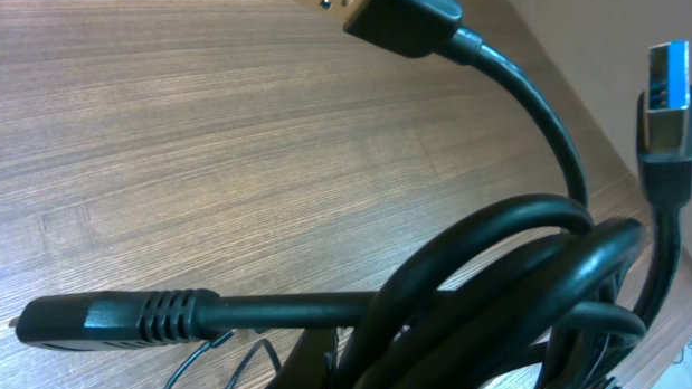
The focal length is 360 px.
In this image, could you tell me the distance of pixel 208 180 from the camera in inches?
16.69

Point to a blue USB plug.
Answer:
[669,94]

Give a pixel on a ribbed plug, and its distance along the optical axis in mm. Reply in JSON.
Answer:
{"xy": [114, 318], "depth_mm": 90}

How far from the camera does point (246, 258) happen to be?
403 mm

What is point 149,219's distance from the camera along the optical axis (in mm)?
384

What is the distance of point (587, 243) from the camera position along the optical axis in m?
0.07

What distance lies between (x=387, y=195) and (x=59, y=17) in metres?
0.47

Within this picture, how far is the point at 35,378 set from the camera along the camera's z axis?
303mm

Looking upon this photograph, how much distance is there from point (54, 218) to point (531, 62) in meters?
0.87

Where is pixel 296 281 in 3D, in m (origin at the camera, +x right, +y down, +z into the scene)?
(-0.056, 0.098, 0.412)

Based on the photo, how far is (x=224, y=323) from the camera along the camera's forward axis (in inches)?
3.53

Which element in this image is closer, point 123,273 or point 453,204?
point 123,273

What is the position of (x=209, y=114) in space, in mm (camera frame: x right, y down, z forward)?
(-173, -101, 459)

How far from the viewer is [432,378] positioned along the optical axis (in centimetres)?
6.0

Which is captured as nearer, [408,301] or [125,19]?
[408,301]

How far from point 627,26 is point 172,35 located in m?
0.81

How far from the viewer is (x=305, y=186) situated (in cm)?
46.6

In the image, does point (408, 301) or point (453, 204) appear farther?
point (453, 204)

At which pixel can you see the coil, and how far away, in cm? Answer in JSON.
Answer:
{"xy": [517, 261], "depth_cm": 7.1}

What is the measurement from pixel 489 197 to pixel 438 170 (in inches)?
3.75
